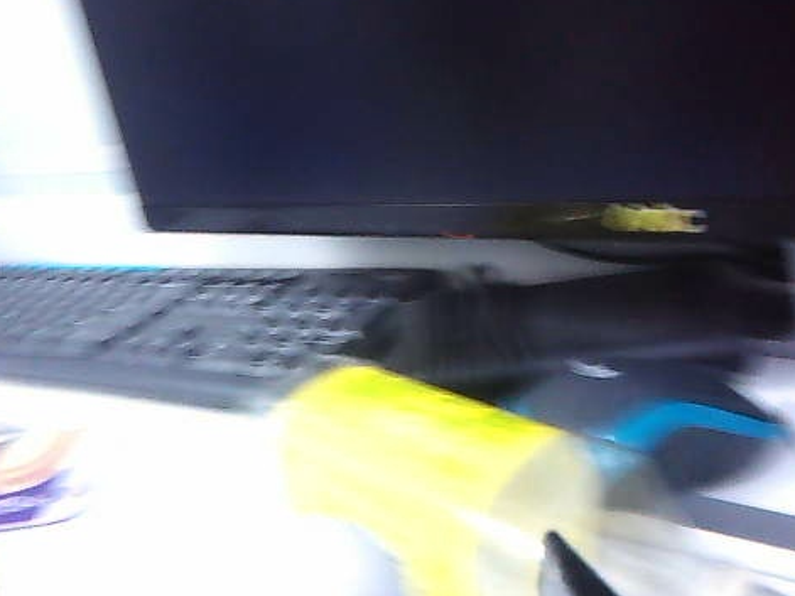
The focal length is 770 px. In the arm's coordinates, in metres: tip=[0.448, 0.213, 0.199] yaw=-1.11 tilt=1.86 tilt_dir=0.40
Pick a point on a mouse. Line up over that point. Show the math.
Mouse: pixel (677, 412)
Where the gripper would land: below the image
Error right in the image: about 0.104 m
Error up in the image: about 0.146 m
Image right, in the arm's axes = (cos(yaw), sin(yaw)) = (cos(-1.11), sin(-1.11)) = (0.445, -0.896)
Image up, in the arm's axes = (-sin(yaw), cos(yaw)) = (0.896, 0.445)
Move = error right * image right + error up * image up = 0.104 * (0.445, -0.896) + 0.146 * (0.896, 0.445) = (0.177, -0.028) m
Goal = tip + move = (0.448, 0.213) + (0.177, -0.028) = (0.625, 0.185) m
Length of the move = sqrt(0.177^2 + (-0.028)^2) = 0.179 m
Lined up before the move (within 0.02 m)? 0.179 >= 0.02, so no
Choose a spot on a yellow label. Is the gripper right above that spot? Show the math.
Yellow label: pixel (392, 455)
Where the gripper would land: below the image
Error right in the image: about 0.012 m
Error up in the image: about 0.120 m
Image right, in the arm's axes = (cos(yaw), sin(yaw)) = (cos(-1.11), sin(-1.11)) = (0.445, -0.896)
Image up, in the arm's axes = (-sin(yaw), cos(yaw)) = (0.896, 0.445)
Move = error right * image right + error up * image up = 0.012 * (0.445, -0.896) + 0.120 * (0.896, 0.445) = (0.113, 0.043) m
Goal = tip + move = (0.448, 0.213) + (0.113, 0.043) = (0.561, 0.256) m
Length of the move = sqrt(0.113^2 + 0.043^2) = 0.121 m
Lined up (within 0.02 m)? 0.121 >= 0.02, so no
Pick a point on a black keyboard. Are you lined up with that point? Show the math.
Black keyboard: pixel (201, 336)
Where the gripper would land: below the image
Error right in the image: about -0.085 m
Error up in the image: about 0.299 m
Image right, in the arm's axes = (cos(yaw), sin(yaw)) = (cos(-1.11), sin(-1.11)) = (0.445, -0.896)
Image up, in the arm's axes = (-sin(yaw), cos(yaw)) = (0.896, 0.445)
Move = error right * image right + error up * image up = -0.085 * (0.445, -0.896) + 0.299 * (0.896, 0.445) = (0.230, 0.209) m
Goal = tip + move = (0.448, 0.213) + (0.230, 0.209) = (0.678, 0.422) m
Length of the move = sqrt(0.230^2 + 0.209^2) = 0.311 m
Lined up (within 0.02 m)? 0.311 >= 0.02, so no
